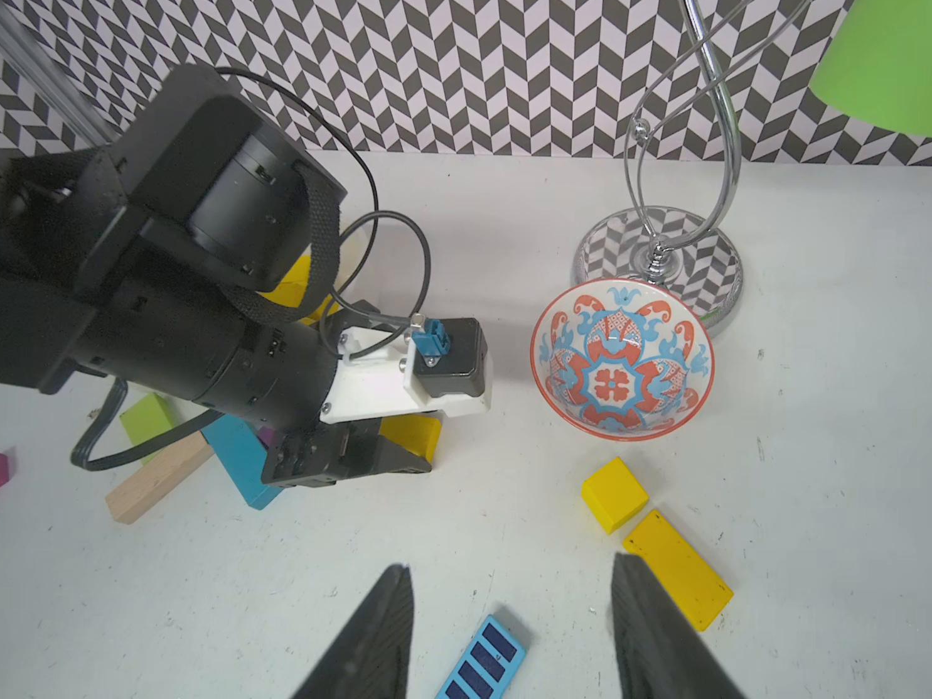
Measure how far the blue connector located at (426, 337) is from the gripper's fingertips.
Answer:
131 mm.
